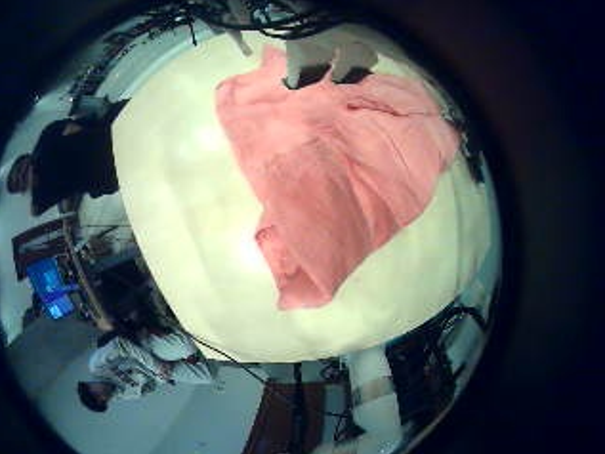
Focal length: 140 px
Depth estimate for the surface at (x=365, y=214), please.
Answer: The depth of the surface at (x=365, y=214) is 14.8 centimeters.
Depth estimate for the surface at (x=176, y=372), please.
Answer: The depth of the surface at (x=176, y=372) is 37.9 centimeters.
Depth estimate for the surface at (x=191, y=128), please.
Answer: The depth of the surface at (x=191, y=128) is 15.6 centimeters.
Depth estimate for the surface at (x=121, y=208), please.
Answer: The depth of the surface at (x=121, y=208) is 74.0 centimeters.
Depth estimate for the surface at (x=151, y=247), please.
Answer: The depth of the surface at (x=151, y=247) is 17.5 centimeters.
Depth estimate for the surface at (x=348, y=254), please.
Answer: The depth of the surface at (x=348, y=254) is 11.0 centimeters.
